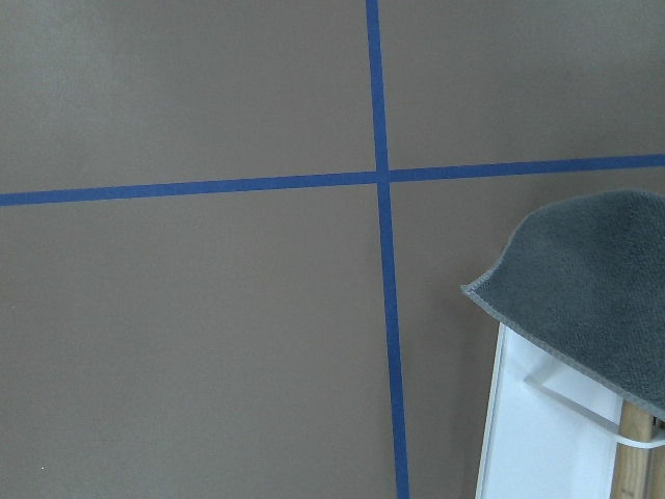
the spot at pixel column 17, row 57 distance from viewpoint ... 40.3 cm.
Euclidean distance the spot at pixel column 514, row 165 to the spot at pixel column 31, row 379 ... 43.2 cm.
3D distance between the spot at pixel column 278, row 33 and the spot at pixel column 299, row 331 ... 24.6 cm.
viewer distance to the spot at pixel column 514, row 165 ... 39.5 cm.
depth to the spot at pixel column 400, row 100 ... 39.8 cm.
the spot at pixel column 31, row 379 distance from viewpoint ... 39.4 cm.
